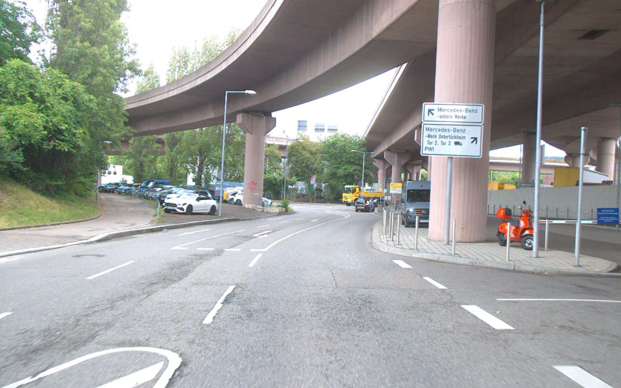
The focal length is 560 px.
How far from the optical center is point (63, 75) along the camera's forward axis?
2652 centimetres

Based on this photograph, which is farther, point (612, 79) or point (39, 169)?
point (612, 79)

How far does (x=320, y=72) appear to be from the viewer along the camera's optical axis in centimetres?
3780

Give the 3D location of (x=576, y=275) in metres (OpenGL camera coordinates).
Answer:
(6.03, -1.75, -12.61)

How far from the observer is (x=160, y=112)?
7468cm

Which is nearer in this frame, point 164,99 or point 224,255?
point 224,255

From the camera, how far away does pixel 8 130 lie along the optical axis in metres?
23.2

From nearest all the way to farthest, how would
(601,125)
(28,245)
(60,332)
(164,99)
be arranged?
(60,332) < (28,245) < (601,125) < (164,99)

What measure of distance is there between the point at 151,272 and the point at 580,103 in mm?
52241

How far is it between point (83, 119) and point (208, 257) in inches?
627

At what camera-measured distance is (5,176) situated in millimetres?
24966

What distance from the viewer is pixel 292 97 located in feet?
156

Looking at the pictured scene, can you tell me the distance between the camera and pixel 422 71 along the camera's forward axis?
4855 centimetres

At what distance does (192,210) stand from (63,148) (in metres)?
13.1

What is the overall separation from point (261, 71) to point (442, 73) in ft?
99.7

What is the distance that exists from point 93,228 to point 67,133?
5748 millimetres

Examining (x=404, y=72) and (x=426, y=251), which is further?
(x=404, y=72)

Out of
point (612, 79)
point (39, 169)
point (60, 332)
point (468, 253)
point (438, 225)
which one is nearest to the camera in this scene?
point (60, 332)

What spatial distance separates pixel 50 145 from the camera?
25060 mm

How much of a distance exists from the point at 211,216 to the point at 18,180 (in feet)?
44.9

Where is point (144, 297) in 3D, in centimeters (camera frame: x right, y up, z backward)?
(-255, -152, -864)

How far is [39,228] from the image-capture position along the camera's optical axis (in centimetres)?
2101

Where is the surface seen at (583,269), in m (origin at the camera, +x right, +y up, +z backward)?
(6.42, -1.68, -13.10)
